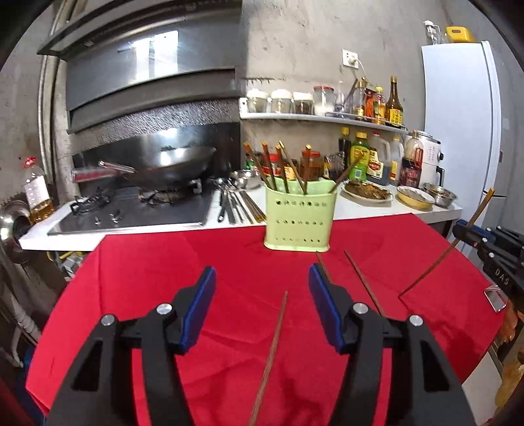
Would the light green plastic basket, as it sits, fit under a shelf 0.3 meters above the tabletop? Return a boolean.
True

